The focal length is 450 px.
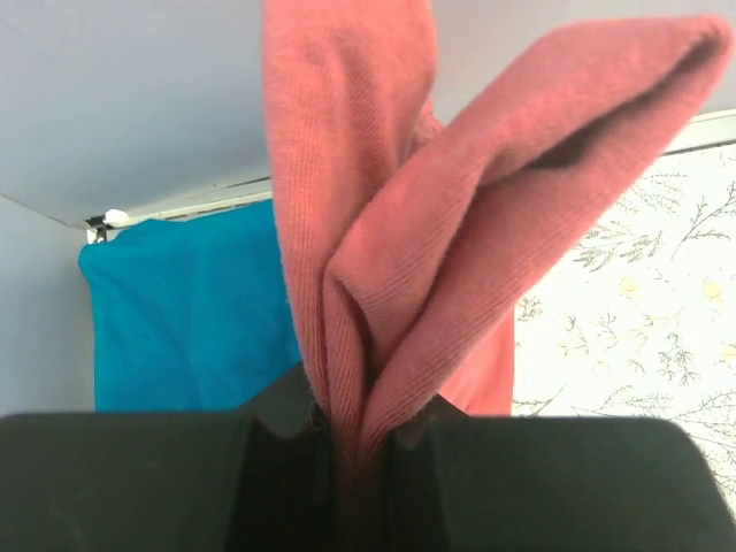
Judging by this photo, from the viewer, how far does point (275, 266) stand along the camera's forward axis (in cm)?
31.8

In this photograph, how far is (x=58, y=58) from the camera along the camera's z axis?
20.6 cm

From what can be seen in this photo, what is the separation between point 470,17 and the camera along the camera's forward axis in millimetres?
226

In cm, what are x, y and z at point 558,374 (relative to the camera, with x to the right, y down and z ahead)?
(14.0, 6.6, 31.5)

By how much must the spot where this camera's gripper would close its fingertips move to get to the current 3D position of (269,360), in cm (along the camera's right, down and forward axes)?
(-5.9, 3.7, 15.7)

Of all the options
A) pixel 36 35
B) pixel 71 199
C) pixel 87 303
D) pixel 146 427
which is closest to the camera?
pixel 146 427

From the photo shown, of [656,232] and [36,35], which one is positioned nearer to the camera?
[36,35]

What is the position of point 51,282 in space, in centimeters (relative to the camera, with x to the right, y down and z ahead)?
(-22.7, 0.2, 32.9)

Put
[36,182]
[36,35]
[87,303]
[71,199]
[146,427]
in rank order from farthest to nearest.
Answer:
[87,303]
[71,199]
[36,182]
[36,35]
[146,427]

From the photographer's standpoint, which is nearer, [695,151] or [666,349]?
[666,349]

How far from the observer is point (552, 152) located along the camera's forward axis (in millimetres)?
69

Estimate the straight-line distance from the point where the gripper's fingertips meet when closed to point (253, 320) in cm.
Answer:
17.9

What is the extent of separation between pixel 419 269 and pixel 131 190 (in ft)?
1.060

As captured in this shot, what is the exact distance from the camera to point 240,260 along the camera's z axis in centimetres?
32.4

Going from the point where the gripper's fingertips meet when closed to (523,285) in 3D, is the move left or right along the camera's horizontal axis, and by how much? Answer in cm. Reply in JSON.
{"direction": "right", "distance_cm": 2.7}

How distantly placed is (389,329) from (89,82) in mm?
229

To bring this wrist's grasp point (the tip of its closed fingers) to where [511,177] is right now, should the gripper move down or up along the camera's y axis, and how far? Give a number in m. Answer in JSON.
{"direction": "up", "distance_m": 0.034}

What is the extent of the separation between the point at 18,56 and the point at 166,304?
17.2 cm

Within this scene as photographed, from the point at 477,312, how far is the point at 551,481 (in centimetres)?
4.1

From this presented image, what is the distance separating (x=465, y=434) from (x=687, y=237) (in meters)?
0.380

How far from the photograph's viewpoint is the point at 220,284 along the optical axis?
323mm

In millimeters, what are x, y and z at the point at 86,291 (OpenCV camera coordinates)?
(-221, 9, 363)

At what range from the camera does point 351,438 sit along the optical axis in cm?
7.8

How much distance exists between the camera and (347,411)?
78mm

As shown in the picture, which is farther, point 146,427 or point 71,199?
point 71,199

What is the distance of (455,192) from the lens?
68 millimetres

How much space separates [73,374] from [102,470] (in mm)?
360
